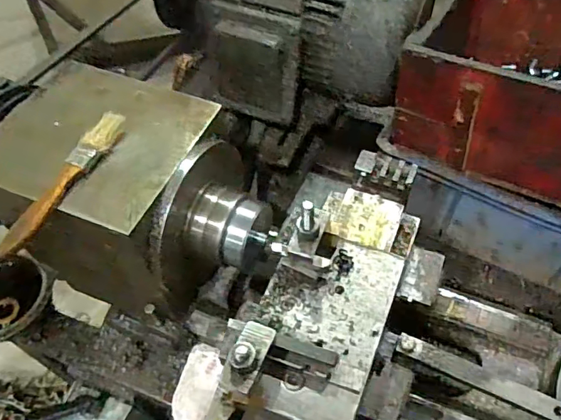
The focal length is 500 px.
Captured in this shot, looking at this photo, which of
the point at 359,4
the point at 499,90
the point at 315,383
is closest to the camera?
the point at 315,383

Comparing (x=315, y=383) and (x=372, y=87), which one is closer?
(x=315, y=383)

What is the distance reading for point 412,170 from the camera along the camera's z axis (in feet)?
1.834

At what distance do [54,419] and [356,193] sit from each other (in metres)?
0.469

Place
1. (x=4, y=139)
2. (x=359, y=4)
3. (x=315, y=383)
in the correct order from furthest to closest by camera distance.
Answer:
(x=359, y=4), (x=4, y=139), (x=315, y=383)

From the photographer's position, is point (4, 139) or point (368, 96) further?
point (368, 96)

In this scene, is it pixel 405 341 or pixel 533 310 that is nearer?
pixel 405 341

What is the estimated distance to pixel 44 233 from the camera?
0.518 metres

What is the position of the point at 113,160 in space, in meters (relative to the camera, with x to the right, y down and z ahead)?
(-0.142, -0.042, 0.435)

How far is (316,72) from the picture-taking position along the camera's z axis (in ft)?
2.175

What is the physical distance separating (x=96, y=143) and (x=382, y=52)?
0.365m

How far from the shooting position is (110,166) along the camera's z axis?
1.414ft

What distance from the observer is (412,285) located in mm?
521

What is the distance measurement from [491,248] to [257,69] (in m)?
0.403

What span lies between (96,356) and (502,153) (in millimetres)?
566

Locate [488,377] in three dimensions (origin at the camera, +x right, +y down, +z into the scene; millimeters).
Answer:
(197, 158, 451)

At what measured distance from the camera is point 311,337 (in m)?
0.434

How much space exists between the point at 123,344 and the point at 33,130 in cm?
31.1

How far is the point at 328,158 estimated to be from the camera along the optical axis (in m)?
0.814

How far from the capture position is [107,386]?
64.4 cm

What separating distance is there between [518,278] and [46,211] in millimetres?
602

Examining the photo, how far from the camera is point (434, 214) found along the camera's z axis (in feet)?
2.226

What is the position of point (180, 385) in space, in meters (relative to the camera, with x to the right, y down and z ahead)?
(-0.120, 0.214, 0.606)
